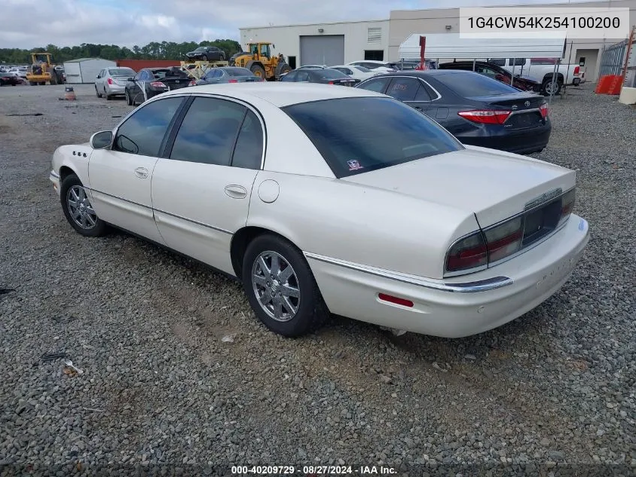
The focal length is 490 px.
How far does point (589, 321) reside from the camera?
3.29 metres

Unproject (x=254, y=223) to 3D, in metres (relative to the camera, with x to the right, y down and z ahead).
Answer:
(-0.39, -0.09, 3.03)

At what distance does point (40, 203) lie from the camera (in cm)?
643

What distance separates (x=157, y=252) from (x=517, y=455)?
3550mm

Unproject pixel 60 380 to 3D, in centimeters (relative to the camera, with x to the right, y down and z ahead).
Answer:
(-147, 81, 283)

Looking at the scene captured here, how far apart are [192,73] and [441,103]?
74.3 ft

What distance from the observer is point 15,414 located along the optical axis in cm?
256

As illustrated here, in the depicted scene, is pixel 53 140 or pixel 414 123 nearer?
pixel 414 123

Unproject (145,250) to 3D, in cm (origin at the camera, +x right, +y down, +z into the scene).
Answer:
(-167, 12, 476)

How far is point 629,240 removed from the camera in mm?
4651

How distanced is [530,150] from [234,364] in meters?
5.33

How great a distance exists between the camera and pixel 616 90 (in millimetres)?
20853

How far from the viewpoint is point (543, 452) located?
7.44ft

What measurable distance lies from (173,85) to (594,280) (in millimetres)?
17502

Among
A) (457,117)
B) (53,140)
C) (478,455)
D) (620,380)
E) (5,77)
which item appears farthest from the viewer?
(5,77)

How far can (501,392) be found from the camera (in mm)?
2663

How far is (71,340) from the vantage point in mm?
3208

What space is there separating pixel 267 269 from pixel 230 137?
0.98 m

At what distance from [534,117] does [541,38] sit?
1362cm

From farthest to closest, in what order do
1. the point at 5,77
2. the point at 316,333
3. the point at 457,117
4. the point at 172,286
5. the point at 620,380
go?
the point at 5,77, the point at 457,117, the point at 172,286, the point at 316,333, the point at 620,380

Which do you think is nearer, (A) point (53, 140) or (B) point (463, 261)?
(B) point (463, 261)

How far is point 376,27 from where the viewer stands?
44285 mm

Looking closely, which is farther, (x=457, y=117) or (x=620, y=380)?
(x=457, y=117)
